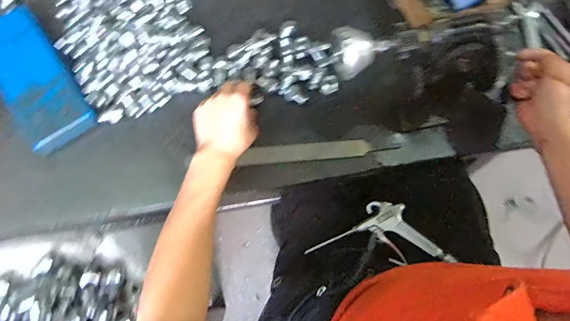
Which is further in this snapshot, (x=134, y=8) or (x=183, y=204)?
(x=134, y=8)

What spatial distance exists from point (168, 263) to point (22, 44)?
44.3 centimetres

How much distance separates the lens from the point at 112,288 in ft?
1.705

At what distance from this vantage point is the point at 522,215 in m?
1.100

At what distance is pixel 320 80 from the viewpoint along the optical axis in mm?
561

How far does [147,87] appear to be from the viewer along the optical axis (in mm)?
567

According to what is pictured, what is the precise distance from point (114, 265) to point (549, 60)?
2.056 ft

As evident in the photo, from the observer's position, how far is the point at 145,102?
1.827ft

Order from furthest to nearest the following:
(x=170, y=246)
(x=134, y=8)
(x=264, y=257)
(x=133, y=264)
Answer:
(x=264, y=257)
(x=134, y=8)
(x=133, y=264)
(x=170, y=246)

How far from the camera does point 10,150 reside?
55.9cm

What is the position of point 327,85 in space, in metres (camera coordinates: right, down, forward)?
(0.062, -0.110, 0.559)

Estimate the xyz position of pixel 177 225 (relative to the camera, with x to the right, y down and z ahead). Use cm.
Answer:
(-11.4, 6.9, 40.3)

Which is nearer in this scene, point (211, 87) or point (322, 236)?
point (211, 87)

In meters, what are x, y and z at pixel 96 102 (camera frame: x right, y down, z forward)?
(-0.277, -0.086, 0.559)

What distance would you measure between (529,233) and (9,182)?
1.230 metres

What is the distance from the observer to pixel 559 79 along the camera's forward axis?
459 mm

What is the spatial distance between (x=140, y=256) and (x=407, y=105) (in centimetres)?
44.1

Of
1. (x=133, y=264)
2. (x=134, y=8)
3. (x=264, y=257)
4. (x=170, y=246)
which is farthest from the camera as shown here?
(x=264, y=257)

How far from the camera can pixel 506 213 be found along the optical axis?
3.652 ft

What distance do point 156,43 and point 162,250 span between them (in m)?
0.334

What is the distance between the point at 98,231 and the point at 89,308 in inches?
3.90

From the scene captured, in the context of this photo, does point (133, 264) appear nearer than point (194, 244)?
No

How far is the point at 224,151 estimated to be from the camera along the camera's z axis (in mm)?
467
